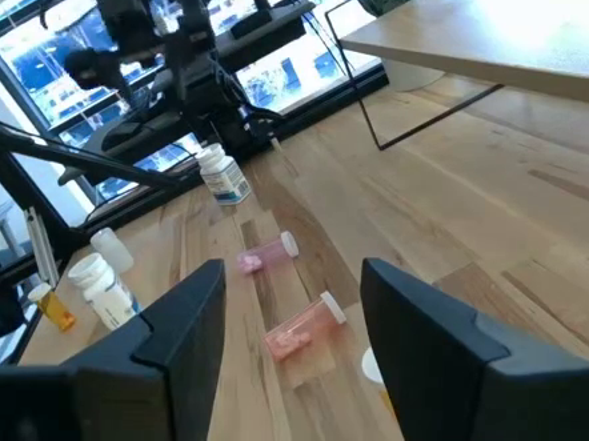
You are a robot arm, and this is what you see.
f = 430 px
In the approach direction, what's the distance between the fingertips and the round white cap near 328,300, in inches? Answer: 7.6in
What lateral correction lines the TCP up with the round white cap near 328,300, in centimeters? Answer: right by 4.2cm
